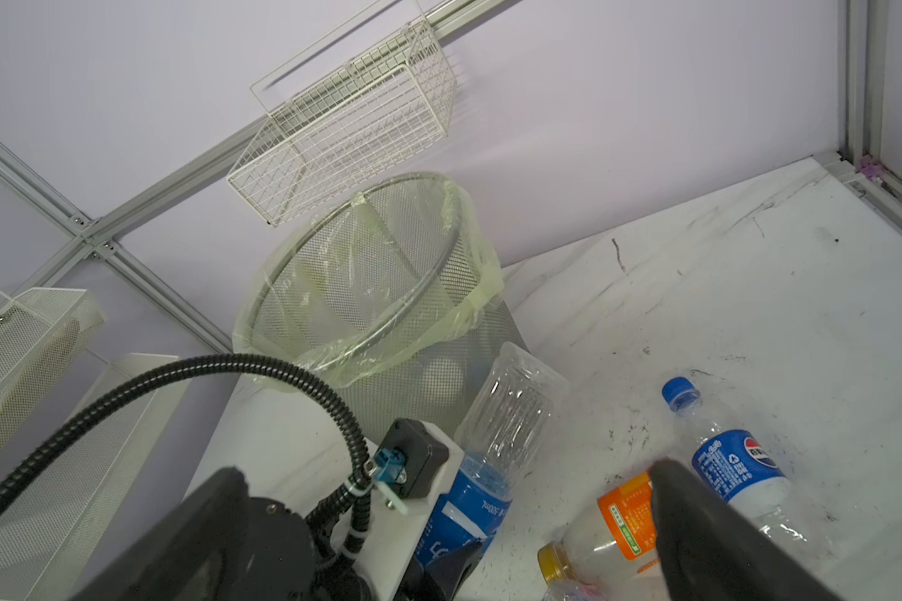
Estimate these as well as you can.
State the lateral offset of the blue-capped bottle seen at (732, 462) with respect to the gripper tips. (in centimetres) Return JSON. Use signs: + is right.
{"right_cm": 24}
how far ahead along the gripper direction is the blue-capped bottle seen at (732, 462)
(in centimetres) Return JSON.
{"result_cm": 17}
